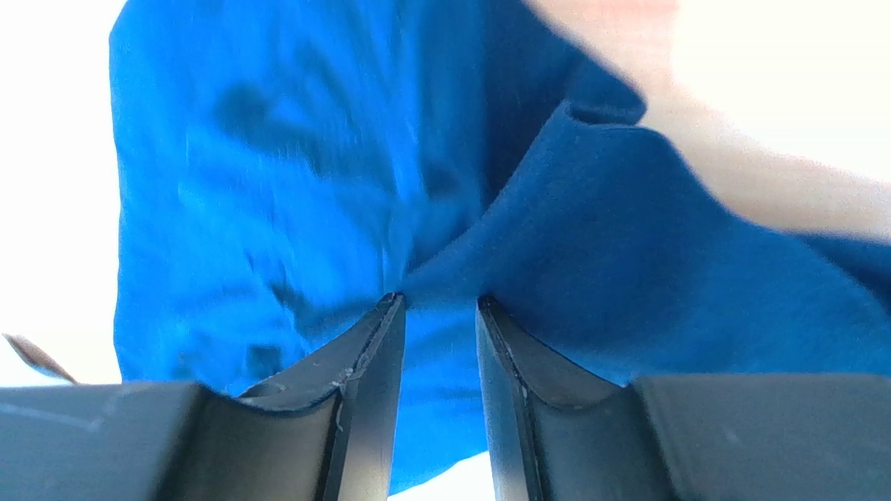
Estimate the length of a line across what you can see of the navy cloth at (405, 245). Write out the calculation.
True size ≈ 26.1 cm
Edges: (120, 245), (881, 245)
Size in pixels = 881 - 120 = 761 px
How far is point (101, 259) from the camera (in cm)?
26.5
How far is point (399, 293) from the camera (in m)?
0.15
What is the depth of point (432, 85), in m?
0.12
